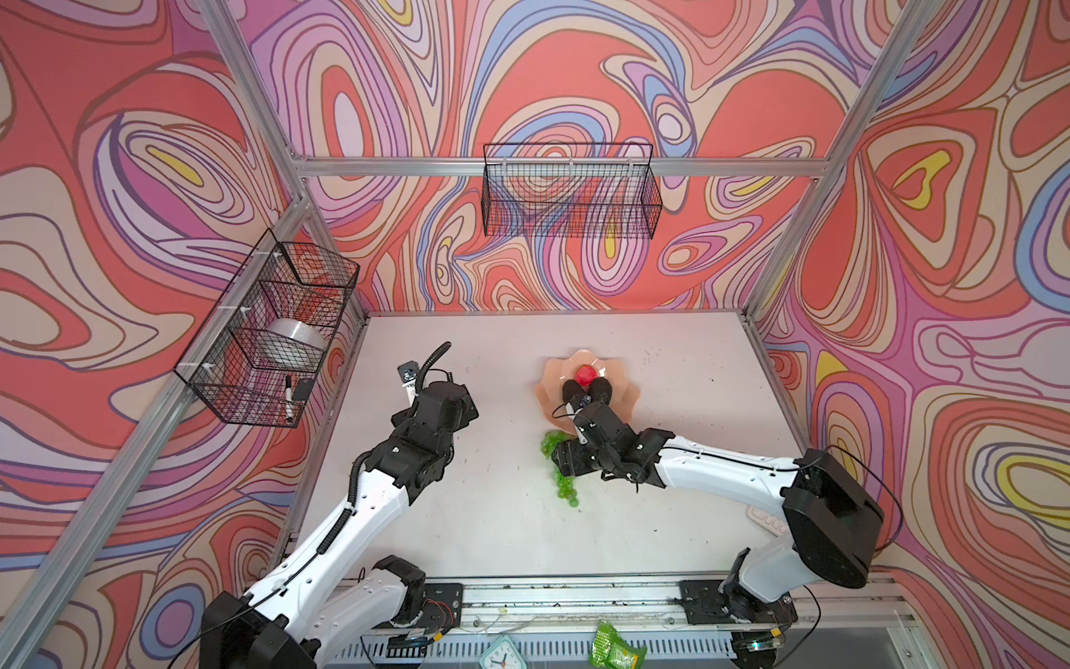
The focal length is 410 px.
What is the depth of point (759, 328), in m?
1.255
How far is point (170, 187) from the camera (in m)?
0.623
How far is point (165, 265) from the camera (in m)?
0.612
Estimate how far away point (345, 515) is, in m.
0.474
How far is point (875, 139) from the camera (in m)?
0.827
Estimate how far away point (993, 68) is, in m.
0.606
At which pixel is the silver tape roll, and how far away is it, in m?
(294, 341), 0.708 m
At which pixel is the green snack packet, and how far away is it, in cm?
(609, 649), 70.1 cm
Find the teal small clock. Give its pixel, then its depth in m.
(503, 654), 0.684 m
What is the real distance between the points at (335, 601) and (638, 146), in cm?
101.2
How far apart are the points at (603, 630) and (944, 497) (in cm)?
61.2
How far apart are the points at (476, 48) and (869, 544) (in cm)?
98.1
